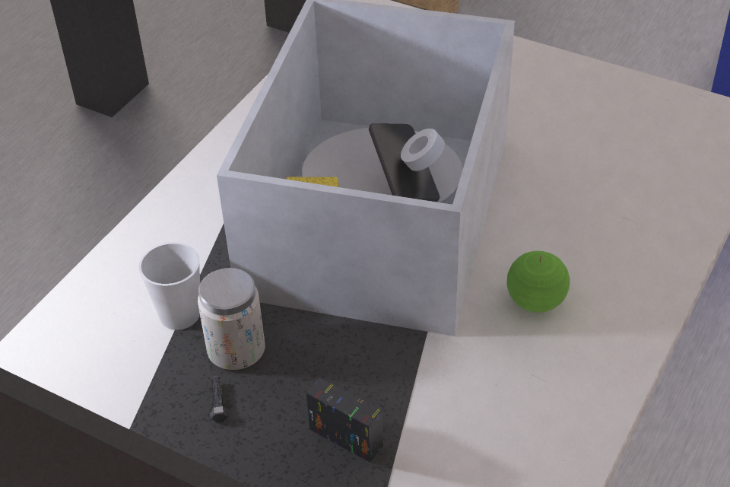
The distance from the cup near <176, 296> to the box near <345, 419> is 0.29 meters.
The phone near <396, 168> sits 1.60 meters from the camera.
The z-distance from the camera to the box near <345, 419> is 1.36 meters.
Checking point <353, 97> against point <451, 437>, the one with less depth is point <451, 437>.
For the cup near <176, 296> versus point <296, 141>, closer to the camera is the cup near <176, 296>.
